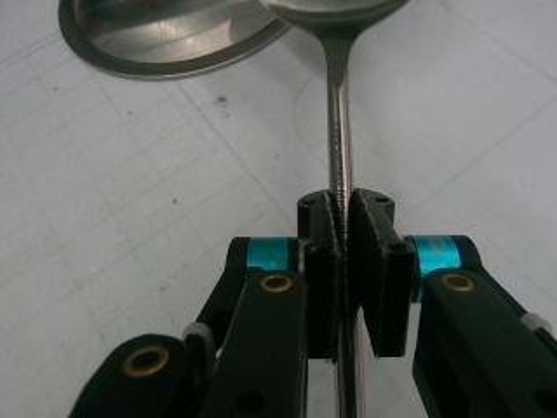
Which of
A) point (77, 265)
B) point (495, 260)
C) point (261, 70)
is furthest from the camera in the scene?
point (261, 70)

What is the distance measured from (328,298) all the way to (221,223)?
0.259 ft

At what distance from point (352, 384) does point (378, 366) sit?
0.019m

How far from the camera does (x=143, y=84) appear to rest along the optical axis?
188 millimetres

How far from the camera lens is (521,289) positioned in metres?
0.120

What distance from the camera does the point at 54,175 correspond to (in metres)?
0.173

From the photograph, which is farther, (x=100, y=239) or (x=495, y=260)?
(x=100, y=239)

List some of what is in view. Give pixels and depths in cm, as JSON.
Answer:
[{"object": "bowl", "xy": [181, 25], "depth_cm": 19.2}, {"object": "handle", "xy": [338, 112], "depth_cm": 12.1}]

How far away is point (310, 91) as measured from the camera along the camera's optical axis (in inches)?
6.66

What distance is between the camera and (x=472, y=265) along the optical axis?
0.076 metres

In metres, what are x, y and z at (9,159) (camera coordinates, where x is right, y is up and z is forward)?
(-0.123, 0.023, 0.181)

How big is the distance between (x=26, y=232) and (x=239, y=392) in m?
0.153

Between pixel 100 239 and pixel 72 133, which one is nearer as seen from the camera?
pixel 100 239

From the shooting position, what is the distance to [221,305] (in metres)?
0.075

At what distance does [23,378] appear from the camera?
5.38 inches

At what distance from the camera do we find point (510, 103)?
150 mm

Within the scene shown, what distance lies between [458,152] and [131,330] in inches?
5.49

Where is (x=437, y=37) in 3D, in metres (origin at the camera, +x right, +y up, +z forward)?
(0.074, 0.080, 0.171)
